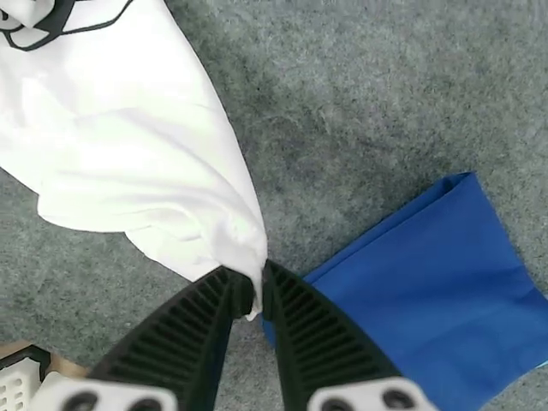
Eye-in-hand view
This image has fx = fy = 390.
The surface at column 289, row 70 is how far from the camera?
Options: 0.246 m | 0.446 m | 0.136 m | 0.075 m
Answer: 0.246 m
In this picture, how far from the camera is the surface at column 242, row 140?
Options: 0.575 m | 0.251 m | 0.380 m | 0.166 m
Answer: 0.251 m
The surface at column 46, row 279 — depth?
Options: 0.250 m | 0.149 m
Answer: 0.250 m
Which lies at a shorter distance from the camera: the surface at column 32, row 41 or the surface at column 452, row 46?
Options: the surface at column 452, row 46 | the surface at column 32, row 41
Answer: the surface at column 32, row 41
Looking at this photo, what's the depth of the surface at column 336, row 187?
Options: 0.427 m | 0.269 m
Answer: 0.269 m
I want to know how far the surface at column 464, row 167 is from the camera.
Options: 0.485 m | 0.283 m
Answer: 0.283 m
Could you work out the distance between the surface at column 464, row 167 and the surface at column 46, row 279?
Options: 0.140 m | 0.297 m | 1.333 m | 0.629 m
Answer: 0.297 m
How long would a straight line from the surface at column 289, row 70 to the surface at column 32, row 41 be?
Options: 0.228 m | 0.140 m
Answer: 0.140 m
